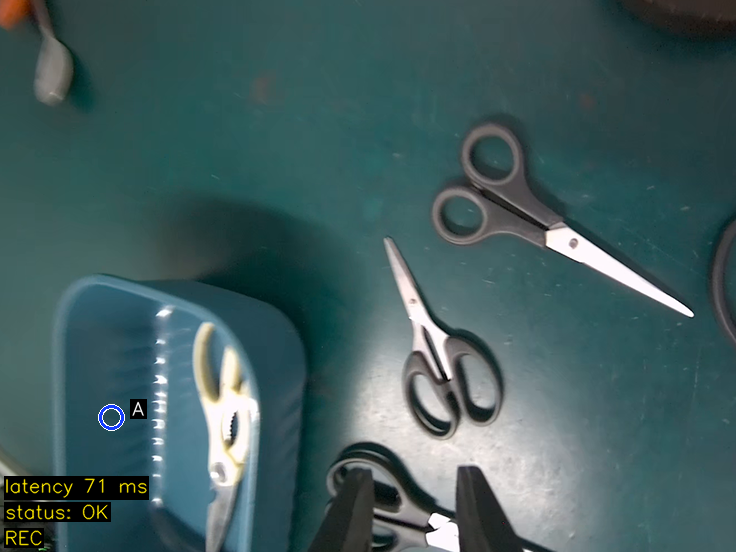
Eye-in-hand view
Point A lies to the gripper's left.
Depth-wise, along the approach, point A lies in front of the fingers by 15cm.
